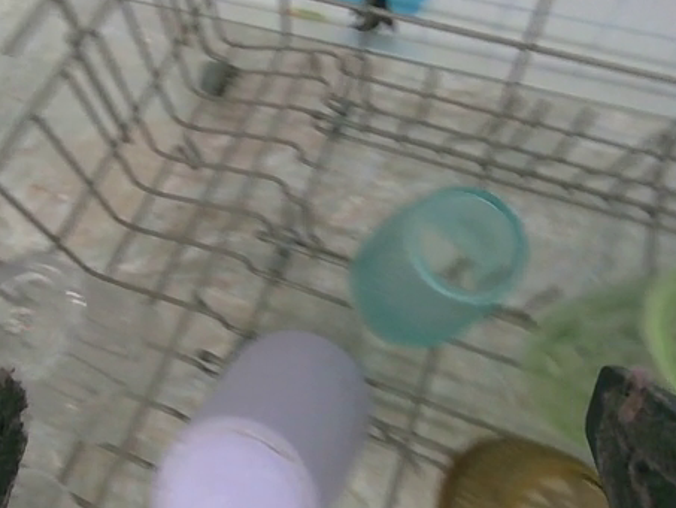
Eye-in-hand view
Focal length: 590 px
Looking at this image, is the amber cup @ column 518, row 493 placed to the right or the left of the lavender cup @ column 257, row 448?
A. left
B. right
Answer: B.
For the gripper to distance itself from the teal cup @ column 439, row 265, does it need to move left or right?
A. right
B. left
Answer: B.
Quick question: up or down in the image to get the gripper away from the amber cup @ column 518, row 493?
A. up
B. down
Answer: A.
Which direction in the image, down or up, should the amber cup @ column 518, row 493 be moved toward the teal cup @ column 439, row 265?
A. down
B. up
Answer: B.
